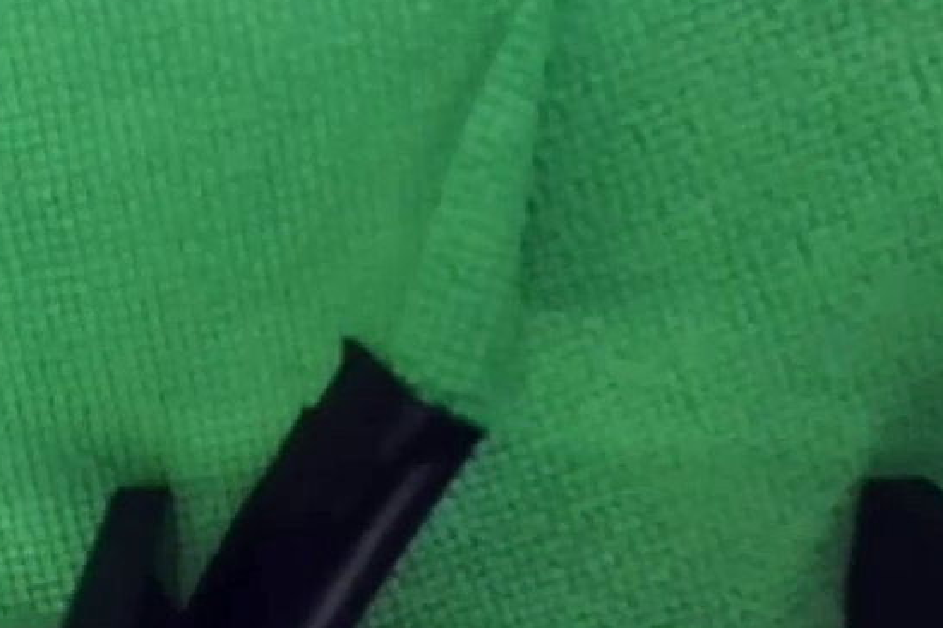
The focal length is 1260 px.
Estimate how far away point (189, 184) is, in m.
0.15
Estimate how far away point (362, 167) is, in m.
0.15
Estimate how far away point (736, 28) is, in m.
0.15
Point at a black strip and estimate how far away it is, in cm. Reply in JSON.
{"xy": [330, 543], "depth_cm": 13.4}
